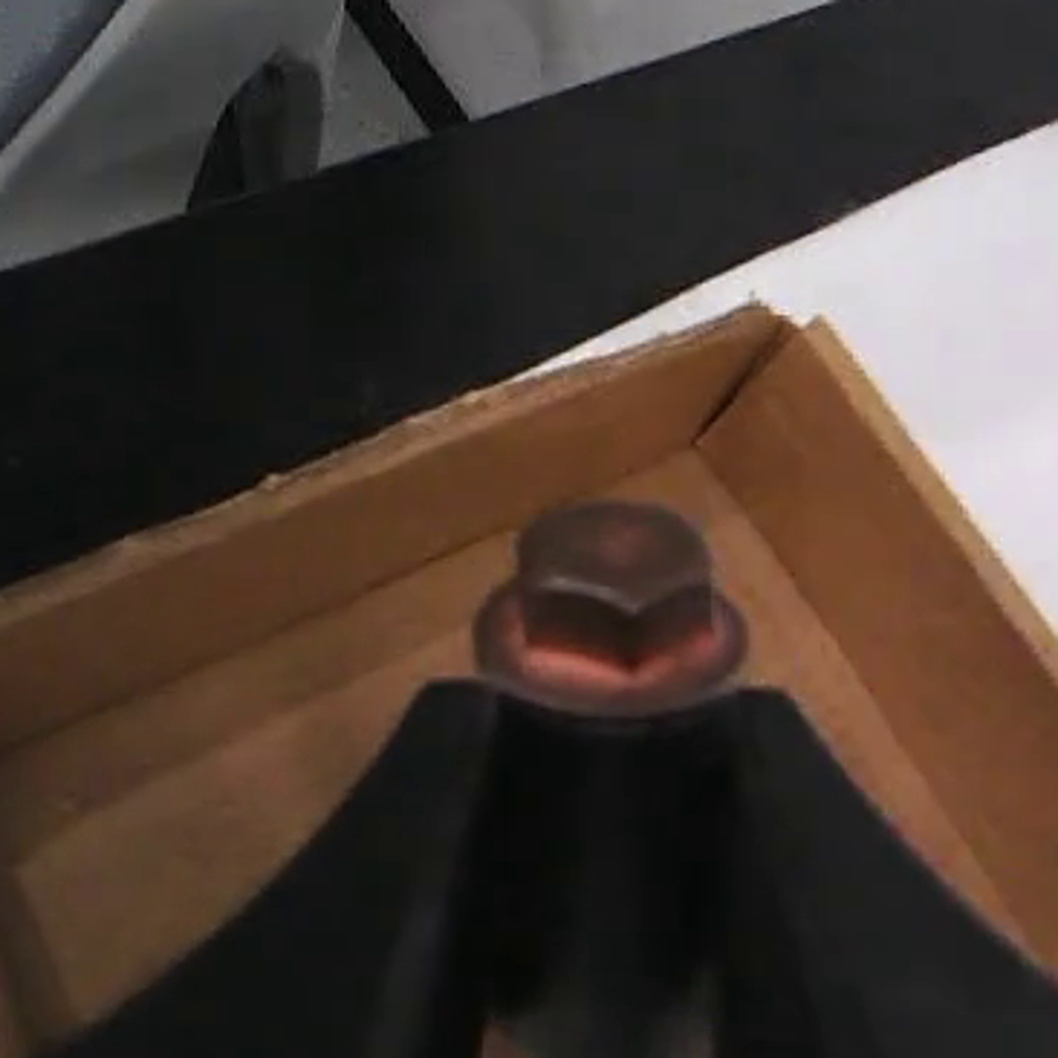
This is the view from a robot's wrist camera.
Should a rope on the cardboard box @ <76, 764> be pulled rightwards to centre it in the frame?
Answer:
yes
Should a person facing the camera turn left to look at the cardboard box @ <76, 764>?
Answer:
no
